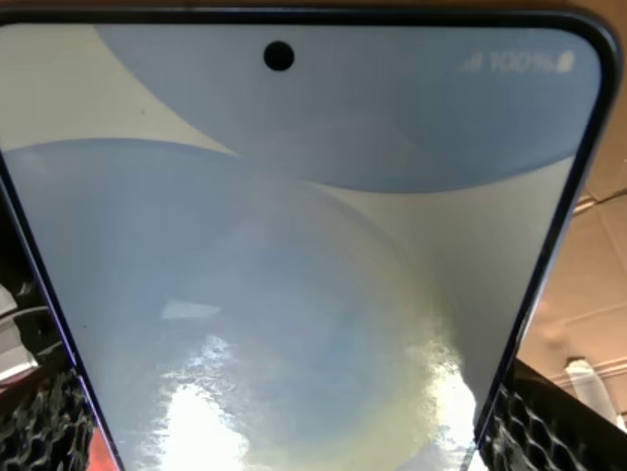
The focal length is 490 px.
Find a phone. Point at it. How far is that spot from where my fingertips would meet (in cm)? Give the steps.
Where the fingertips would meet: at (293, 376), depth ≈ 9.5 cm
Phone: at (291, 159), depth ≈ 6.0 cm
Forward = object depth - fingertip depth = 6.0 - 9.5 = -3.5 cm
Right of the fingertips ≈ 0.0 cm
Down from the fingertips ≈ -3.9 cm
Straight-line distance = √(forward² + right² + down²) = √((-3.5)² + 0.0² + (-3.9)²) = 5.2 cm
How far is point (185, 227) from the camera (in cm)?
6.6
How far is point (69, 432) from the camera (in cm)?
8.1
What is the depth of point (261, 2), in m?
0.051
